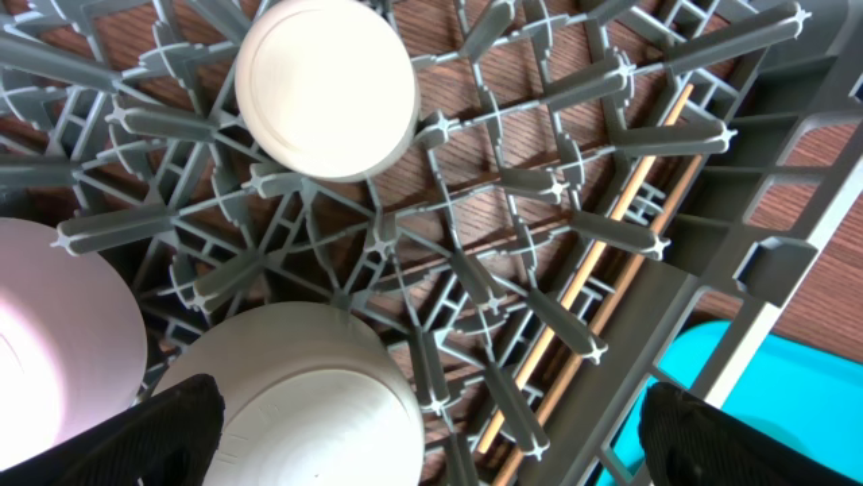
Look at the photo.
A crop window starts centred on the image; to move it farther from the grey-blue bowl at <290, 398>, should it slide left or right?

right

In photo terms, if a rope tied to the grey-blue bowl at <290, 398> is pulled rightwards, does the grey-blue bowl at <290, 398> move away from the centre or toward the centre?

toward the centre

